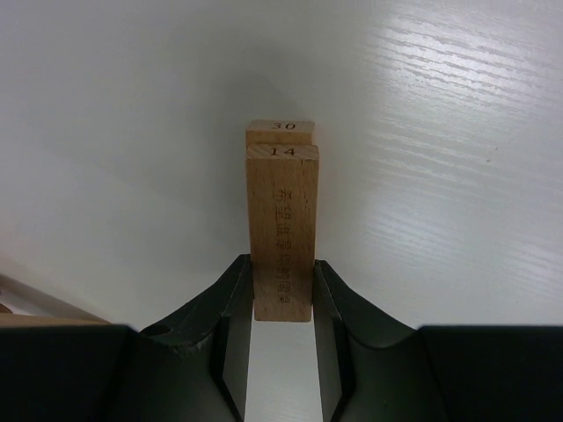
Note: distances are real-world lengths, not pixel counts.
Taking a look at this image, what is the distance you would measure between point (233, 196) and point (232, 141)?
25 mm

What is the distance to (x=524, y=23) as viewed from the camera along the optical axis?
4.28 inches

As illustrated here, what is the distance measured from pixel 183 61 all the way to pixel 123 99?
0.03m

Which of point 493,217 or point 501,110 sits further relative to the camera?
point 493,217

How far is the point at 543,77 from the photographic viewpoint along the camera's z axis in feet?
0.38

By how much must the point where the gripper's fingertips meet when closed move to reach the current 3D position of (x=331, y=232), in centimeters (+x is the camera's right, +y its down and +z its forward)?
(2.2, -1.4, 0.8)

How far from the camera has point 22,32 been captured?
0.13 meters

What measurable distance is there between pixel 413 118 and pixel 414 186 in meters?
0.03

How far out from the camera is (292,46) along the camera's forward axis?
120 millimetres

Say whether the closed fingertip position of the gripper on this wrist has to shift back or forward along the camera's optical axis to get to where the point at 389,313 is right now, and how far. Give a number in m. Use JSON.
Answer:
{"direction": "forward", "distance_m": 0.029}

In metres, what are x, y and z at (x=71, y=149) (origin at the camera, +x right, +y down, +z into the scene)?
(-0.096, -0.029, 0.152)

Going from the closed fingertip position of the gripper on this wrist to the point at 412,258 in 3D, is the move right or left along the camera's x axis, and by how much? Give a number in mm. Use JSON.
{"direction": "right", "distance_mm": 60}

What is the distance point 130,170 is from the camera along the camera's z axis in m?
0.15

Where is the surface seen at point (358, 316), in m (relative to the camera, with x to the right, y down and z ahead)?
(0.017, 0.024, 0.084)

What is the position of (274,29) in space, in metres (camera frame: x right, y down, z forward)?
(-0.005, -0.064, 0.118)

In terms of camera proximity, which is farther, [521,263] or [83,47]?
[521,263]

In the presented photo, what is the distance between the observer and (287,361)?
20.8 cm

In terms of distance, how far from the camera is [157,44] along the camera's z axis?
12.5 cm

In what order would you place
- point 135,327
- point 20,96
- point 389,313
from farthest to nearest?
1. point 135,327
2. point 389,313
3. point 20,96

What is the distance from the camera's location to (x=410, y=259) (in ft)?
0.52

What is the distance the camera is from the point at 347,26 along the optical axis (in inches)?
4.53

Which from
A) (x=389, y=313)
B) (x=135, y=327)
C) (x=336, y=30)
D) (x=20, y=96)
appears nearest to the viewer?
(x=336, y=30)

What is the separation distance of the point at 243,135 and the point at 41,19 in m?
0.08

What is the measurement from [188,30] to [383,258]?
0.406ft

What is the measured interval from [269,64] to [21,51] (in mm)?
97

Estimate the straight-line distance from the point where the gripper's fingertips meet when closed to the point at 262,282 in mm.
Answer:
15

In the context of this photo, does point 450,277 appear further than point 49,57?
Yes
